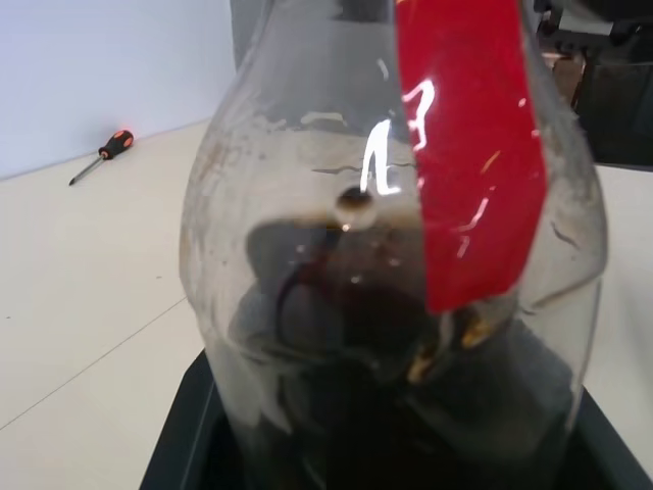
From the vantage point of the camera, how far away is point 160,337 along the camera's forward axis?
0.263 m

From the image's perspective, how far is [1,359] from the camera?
24.6cm

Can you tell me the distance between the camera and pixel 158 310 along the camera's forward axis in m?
0.286

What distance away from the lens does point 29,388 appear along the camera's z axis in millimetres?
227

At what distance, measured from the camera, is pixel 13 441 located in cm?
19.9

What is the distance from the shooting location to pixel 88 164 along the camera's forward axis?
0.545m

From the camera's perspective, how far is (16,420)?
0.687ft

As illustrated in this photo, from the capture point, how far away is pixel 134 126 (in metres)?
0.642
